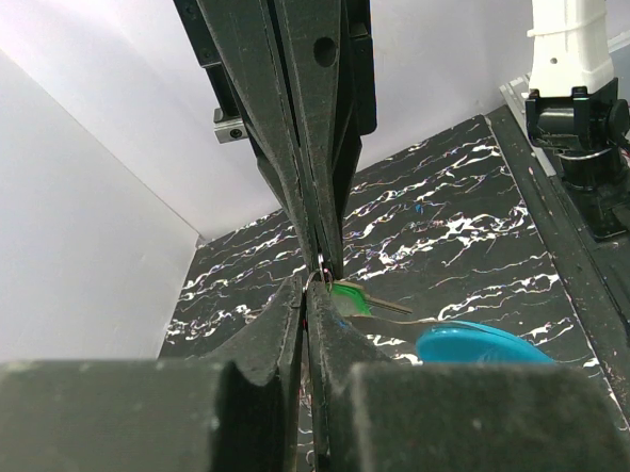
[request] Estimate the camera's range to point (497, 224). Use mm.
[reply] 566
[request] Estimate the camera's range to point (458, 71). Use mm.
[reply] 723
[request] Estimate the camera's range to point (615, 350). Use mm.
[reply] 399
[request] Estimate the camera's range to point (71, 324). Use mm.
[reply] 704
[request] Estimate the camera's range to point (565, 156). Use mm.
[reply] 487
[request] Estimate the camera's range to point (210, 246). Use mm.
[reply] 993
